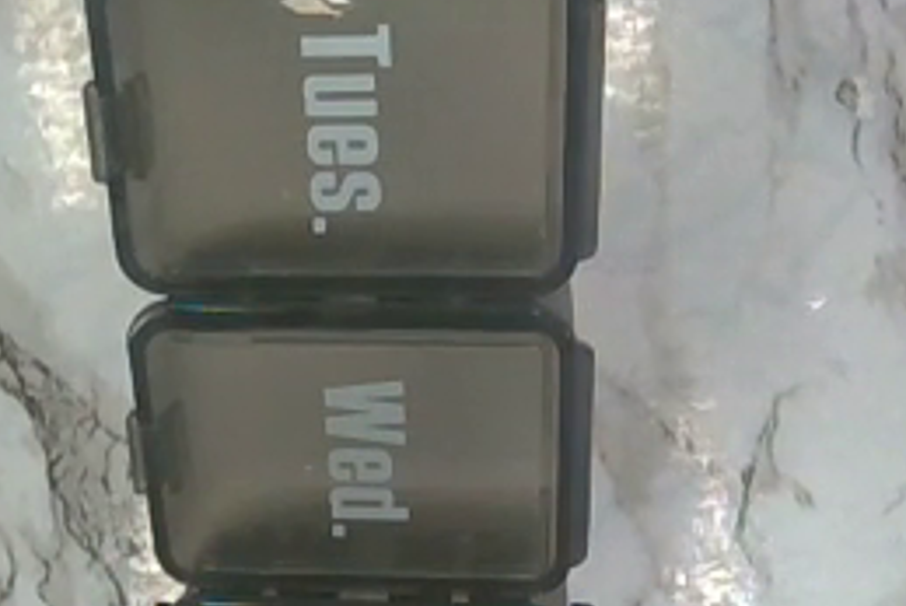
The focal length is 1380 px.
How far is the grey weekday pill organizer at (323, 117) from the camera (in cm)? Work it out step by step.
Real span: about 4.0 cm
Edges: (89, 115), (596, 115)
Span in pixels = 596 - 89 = 507 px
Depth = focal length * real span / span in pixels = 1380 * 4.0 / 507 = 10.9 cm
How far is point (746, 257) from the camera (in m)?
0.229
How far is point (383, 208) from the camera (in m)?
0.110
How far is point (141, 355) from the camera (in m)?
0.119
